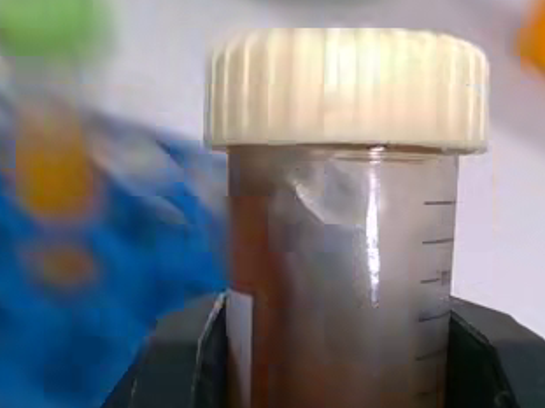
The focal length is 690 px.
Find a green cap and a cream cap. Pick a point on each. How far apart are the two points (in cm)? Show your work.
Green cap: pixel (44, 13), depth ≈ 17.9 cm
Cream cap: pixel (286, 86), depth ≈ 7.4 cm
Difference across the image ≈ 7.7 cm
Depth difference = 17.9 − 7.4 = 10.5 cm
Distance = √(difference across the image² + depth difference²) = √(7.7² + 10.5²) = 13.0 cm
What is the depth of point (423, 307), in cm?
7.8
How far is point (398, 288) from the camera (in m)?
0.076
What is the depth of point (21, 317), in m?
0.206
